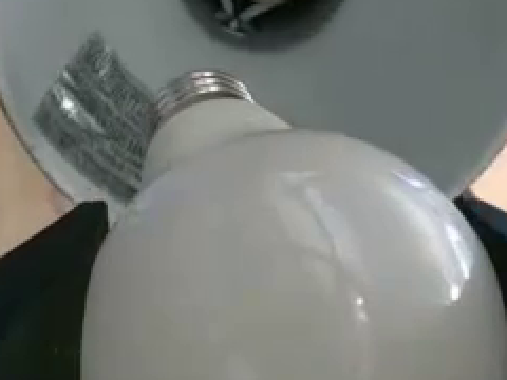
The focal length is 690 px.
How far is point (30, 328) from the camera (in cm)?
7.2
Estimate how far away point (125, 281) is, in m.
0.079
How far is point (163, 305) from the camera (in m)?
0.075
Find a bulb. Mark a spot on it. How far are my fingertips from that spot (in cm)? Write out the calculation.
Where the fingertips would meet: pixel (287, 232), depth ≈ 10.9 cm
Bulb: pixel (296, 340), depth ≈ 7.1 cm
Ahead = object depth - fingertip depth = 7.1 - 10.9 = -3.8 cm
Right of the fingertips ≈ -0.3 cm
Down from the fingertips ≈ 0.5 cm
Total distance = √(ahead² + right² + down²) = √((-3.8)² + (-0.3)² + 0.5²) = 3.8 cm
